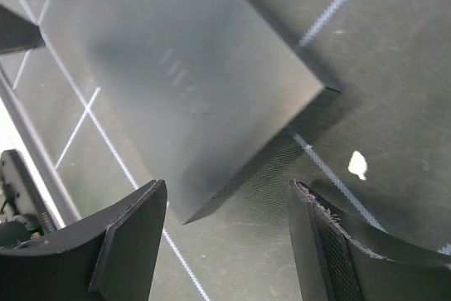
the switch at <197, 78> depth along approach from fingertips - 4.7 cm
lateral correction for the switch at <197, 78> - Left
